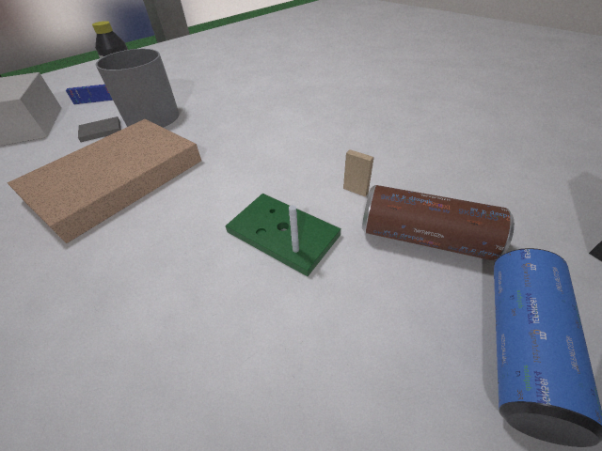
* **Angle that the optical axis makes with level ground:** 47 degrees
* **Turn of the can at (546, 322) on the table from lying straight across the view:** 68 degrees
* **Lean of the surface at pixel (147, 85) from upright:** 0 degrees
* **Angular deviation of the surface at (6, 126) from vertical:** 0 degrees
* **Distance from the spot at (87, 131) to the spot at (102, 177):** 19.0 centimeters
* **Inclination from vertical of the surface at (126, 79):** 0 degrees
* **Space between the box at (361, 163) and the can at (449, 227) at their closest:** 2.4 centimeters
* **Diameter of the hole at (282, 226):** 1.3 centimeters
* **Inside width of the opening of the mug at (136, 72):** 9.1 centimeters
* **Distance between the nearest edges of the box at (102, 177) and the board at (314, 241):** 13.3 centimeters
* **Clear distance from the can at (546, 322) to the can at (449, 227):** 0.5 centimeters
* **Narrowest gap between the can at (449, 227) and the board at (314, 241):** 2.2 centimeters
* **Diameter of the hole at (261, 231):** 1.1 centimeters
